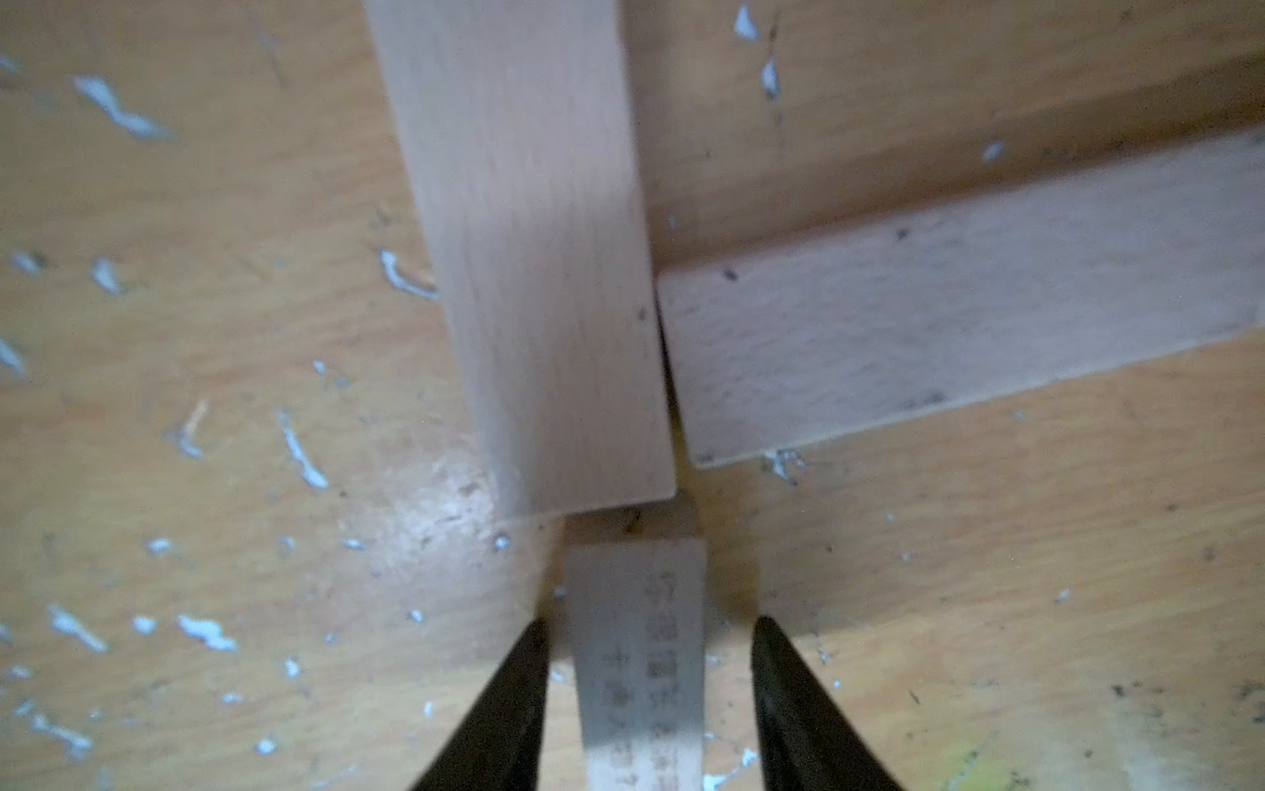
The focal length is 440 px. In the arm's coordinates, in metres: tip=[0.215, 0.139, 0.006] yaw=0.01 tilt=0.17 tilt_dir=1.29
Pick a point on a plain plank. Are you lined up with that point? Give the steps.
Plain plank: at (911, 314)
Spot straight below the gripper: (639, 645)
Offset right in the picture ≈ 0.038 m
Offset up in the picture ≈ 0.068 m
Picture right, in the arm's axes = (cos(yaw), sin(yaw)) = (cos(0.01), sin(0.01)) = (1.000, 0.010)
Picture up, in the arm's axes = (-sin(yaw), cos(yaw)) = (-0.010, 1.000)
Move = offset right × picture right + offset up × picture up = 0.038 × (1.000, 0.010) + 0.068 × (-0.010, 1.000) = (0.037, 0.068) m
Goal = tip + move = (0.215, 0.139) + (0.037, 0.068) = (0.252, 0.207) m
Length of the move = √(0.037² + 0.068²) = 0.077 m
Lined up (within 0.02 m)? 0.077 ≥ 0.02, so no
